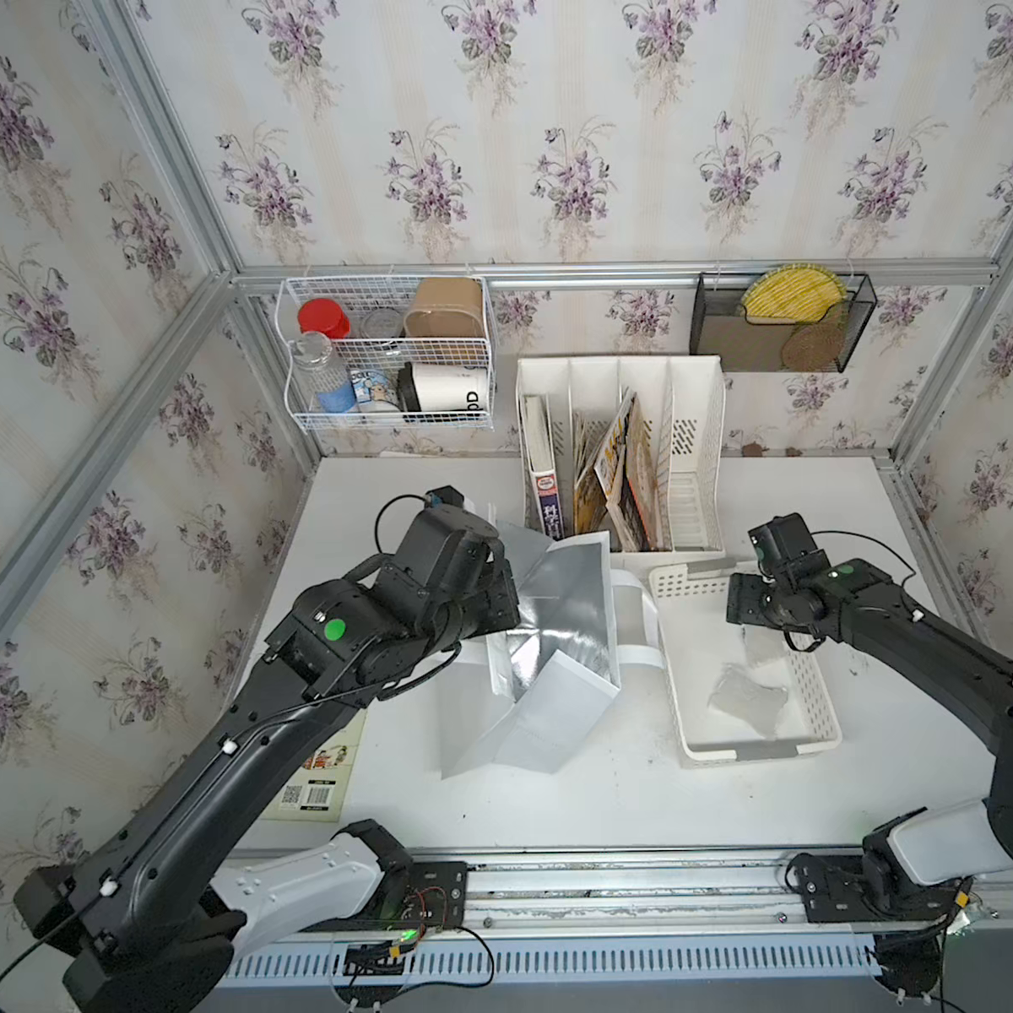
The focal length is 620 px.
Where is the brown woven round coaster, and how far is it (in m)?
(816, 345), 0.983 m
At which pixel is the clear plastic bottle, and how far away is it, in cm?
(328, 381), 92.9 cm
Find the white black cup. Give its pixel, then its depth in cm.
(421, 387), 95.8 cm
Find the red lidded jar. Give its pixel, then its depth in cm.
(323, 315), 93.1 cm
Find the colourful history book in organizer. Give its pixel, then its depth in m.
(640, 517), 0.955 m
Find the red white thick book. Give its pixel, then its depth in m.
(544, 474), 0.864 m
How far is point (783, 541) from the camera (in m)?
0.69
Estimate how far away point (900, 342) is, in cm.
109.0
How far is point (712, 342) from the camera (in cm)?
97.6
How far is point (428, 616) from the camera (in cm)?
48.1
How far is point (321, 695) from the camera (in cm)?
39.9
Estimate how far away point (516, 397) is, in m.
0.94
